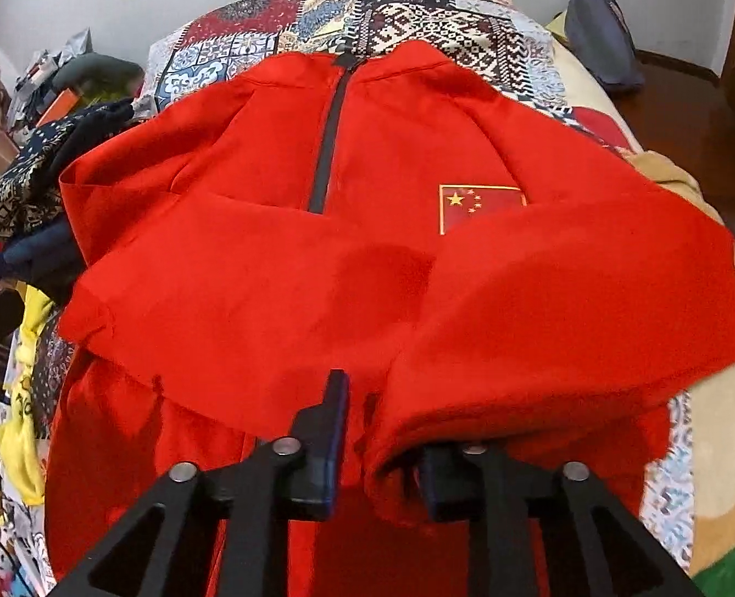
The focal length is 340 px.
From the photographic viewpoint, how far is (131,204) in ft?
0.859

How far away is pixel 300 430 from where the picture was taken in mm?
89

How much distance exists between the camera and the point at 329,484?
0.231 feet

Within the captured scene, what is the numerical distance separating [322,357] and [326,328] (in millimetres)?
17

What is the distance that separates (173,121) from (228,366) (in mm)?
256

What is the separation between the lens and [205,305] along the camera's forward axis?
203mm

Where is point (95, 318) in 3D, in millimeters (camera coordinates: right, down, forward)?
(-224, 16, 212)

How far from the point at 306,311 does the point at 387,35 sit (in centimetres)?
39.8

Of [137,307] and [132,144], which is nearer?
[137,307]

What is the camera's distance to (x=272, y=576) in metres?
0.044

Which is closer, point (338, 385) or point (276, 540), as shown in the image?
point (276, 540)

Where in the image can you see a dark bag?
(603, 39)

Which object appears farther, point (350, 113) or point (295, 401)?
point (350, 113)

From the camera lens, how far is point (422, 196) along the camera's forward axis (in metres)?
0.216

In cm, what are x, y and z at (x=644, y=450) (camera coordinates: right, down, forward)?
(12.3, 6.8, 10.2)

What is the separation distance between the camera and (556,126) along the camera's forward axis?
21.6 centimetres

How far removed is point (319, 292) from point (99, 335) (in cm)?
18.3

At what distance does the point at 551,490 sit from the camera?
0.062 meters
